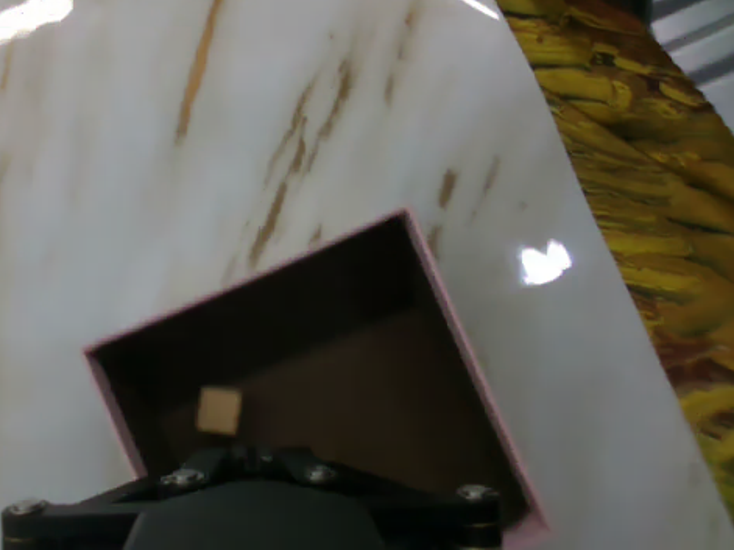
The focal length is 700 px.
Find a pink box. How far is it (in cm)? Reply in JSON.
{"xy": [334, 338], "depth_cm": 34.8}
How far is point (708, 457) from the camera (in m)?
0.34
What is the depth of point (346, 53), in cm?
35.3
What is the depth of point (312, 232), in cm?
35.2
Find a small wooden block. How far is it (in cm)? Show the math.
Position in the image: (220, 402)
Edges: (216, 432), (222, 389)
Size in pixels = √((222 − 216)² + (432 − 389)²) = 43 px
Real size ≈ 2.0 cm
Distance = focal length × real size ÷ size in pixels = 700 × 2.0 ÷ 43 = 32.6 cm
